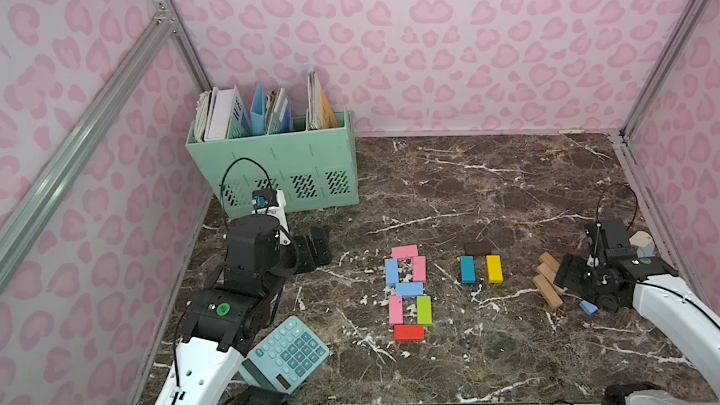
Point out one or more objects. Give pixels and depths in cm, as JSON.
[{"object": "red block", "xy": [405, 332], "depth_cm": 86.7}, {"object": "green block", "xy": [424, 304], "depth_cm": 90.3}, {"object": "teal calculator", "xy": [286, 358], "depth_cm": 82.0}, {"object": "dark brown block", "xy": [472, 247], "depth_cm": 99.3}, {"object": "mint green file organizer", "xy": [315, 167], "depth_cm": 95.4}]
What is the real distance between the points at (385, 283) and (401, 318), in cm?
8.8
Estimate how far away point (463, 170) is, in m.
1.16
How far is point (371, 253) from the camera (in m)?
0.99
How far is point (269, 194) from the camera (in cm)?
63.5
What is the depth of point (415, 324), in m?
0.88
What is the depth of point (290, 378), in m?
0.80
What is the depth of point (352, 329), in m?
0.88
